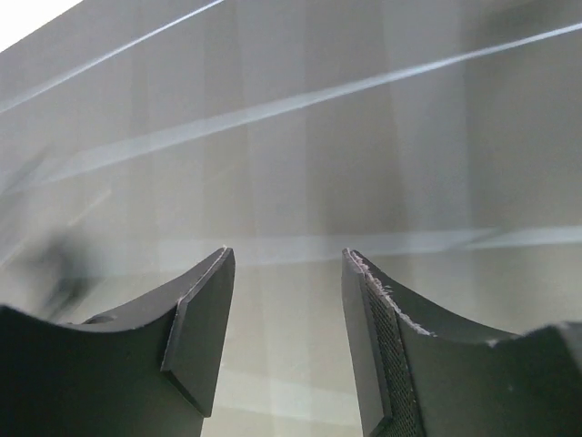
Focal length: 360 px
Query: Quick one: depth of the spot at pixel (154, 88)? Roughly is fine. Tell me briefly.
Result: The spot at pixel (154, 88) has a depth from the camera of 37 cm.
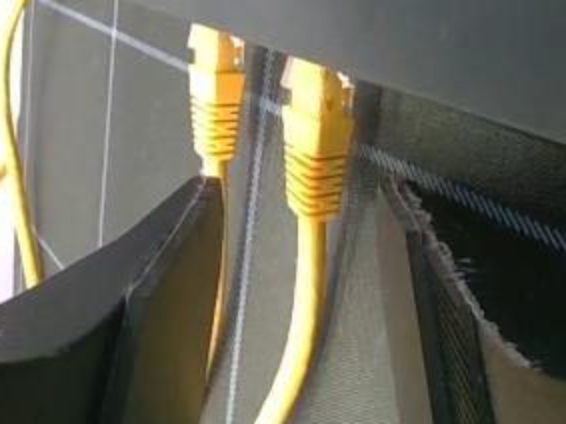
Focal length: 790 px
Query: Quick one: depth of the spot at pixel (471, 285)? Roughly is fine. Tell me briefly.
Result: The spot at pixel (471, 285) has a depth from the camera of 9 cm.
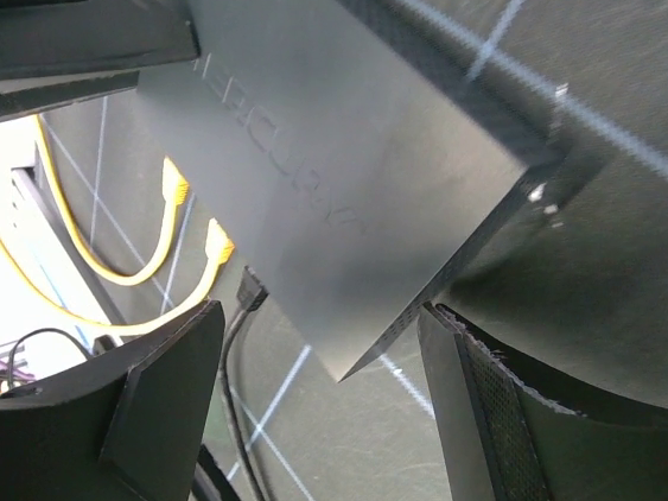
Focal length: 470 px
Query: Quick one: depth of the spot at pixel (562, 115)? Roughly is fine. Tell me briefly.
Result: The spot at pixel (562, 115) has a depth from the camera of 12 cm.
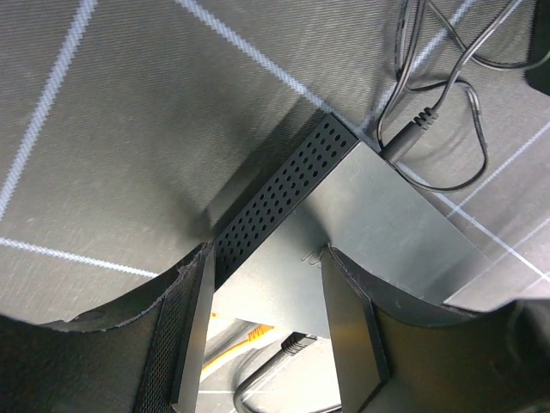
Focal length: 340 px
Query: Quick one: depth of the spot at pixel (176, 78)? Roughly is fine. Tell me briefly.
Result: The spot at pixel (176, 78) has a depth from the camera of 11 cm.
